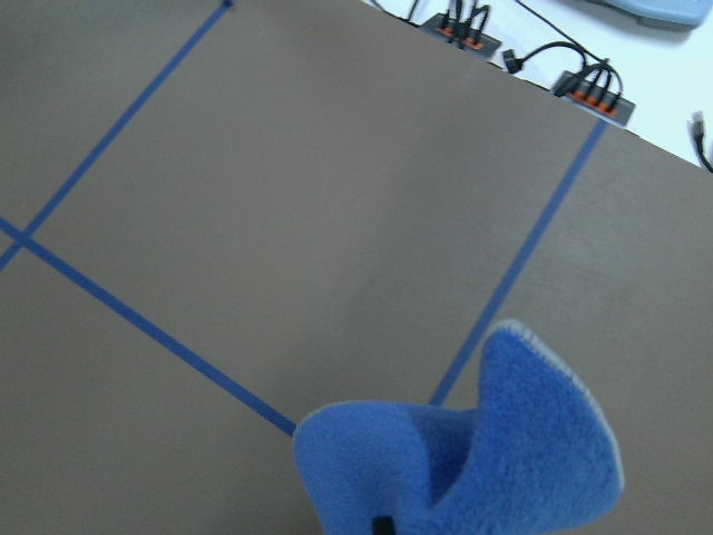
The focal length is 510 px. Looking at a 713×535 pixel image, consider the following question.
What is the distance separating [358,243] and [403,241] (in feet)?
0.137

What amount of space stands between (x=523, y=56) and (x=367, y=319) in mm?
531

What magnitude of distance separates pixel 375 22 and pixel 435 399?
393 millimetres

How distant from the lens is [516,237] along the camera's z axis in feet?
1.537

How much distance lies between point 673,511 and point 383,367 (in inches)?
9.72

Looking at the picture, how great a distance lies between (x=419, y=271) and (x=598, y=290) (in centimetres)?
15.7

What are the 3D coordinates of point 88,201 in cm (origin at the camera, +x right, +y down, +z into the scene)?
(-25.5, -6.1, 48.8)

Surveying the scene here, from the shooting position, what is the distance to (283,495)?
402 mm

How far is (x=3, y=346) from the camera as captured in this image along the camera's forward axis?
444 millimetres

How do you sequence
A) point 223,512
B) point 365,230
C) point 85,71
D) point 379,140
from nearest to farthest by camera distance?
point 223,512 < point 365,230 < point 379,140 < point 85,71

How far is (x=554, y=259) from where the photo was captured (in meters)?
0.461

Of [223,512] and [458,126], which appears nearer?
[223,512]

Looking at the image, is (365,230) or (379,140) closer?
(365,230)

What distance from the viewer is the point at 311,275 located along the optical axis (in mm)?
460

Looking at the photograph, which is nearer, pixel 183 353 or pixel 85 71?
pixel 183 353

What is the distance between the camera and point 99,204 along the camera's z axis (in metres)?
0.487

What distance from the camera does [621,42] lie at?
76.8 centimetres

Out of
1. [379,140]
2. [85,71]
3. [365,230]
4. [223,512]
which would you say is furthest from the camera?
[85,71]

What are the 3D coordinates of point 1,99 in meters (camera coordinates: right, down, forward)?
(-0.367, -0.171, 0.528)

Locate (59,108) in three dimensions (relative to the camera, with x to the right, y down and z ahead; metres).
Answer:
(-0.304, -0.160, 0.523)

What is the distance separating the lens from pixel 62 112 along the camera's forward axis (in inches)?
20.53

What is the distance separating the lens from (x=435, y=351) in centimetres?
43.6

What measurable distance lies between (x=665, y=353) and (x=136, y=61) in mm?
579
